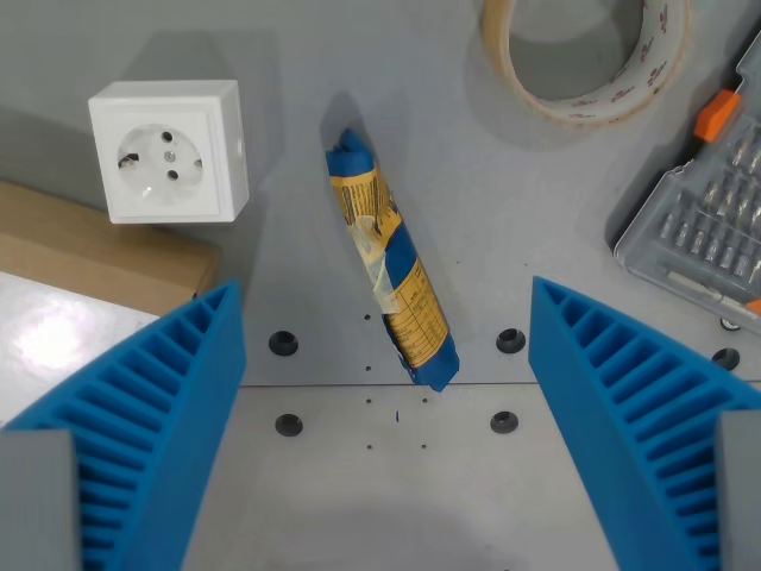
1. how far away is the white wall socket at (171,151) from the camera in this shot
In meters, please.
0.359 meters
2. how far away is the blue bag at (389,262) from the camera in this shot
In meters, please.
0.382 meters
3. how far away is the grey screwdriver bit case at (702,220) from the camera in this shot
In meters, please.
0.391 meters
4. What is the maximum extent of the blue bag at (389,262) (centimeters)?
15.1 centimeters
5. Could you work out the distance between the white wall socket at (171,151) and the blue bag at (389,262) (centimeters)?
12.3 centimeters
